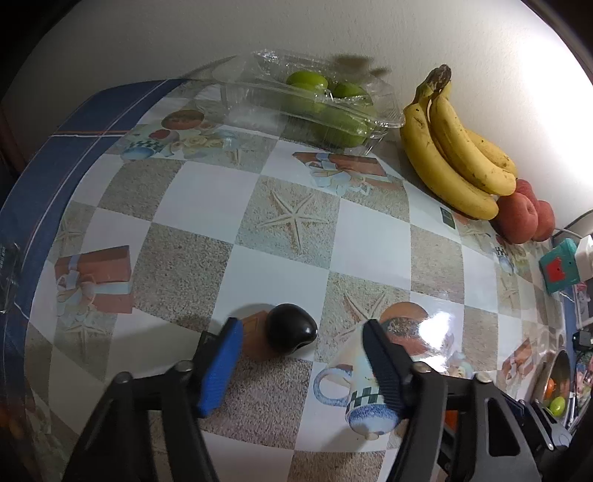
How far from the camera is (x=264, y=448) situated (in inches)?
4.03

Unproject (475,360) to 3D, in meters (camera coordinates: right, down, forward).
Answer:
(0.161, 0.092, 0.147)

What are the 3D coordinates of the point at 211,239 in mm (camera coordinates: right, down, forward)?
(-60, -14, 145)

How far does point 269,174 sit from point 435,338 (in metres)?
0.187

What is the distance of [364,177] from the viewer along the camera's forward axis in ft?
0.642

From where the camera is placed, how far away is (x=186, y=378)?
6.4 cm

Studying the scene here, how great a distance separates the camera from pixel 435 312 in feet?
0.516

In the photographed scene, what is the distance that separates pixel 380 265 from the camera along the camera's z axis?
0.533ft

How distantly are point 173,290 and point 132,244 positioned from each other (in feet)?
0.166

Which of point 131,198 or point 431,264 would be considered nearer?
point 131,198

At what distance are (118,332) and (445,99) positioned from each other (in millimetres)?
355

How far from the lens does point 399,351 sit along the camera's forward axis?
8.1cm

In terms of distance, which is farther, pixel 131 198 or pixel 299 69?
pixel 299 69

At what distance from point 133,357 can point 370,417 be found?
15.9 centimetres

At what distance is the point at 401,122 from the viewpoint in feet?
0.537

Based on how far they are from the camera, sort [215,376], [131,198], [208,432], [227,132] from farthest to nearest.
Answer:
[227,132]
[131,198]
[208,432]
[215,376]

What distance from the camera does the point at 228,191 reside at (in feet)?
0.526

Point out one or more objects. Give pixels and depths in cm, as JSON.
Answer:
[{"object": "small dark plum-like fruit", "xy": [291, 329], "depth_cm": 11.5}]
